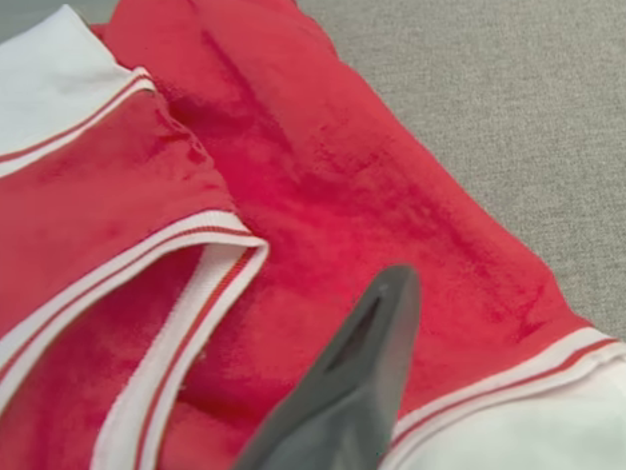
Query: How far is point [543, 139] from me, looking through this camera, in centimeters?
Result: around 22.7 centimeters
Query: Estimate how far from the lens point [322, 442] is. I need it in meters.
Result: around 0.078 meters
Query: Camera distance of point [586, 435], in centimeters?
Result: around 11.9 centimeters
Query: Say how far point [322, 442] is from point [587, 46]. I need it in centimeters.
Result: around 24.1 centimeters
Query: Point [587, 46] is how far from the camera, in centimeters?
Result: around 26.2 centimeters
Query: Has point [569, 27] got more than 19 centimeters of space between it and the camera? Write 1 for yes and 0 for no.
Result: 1
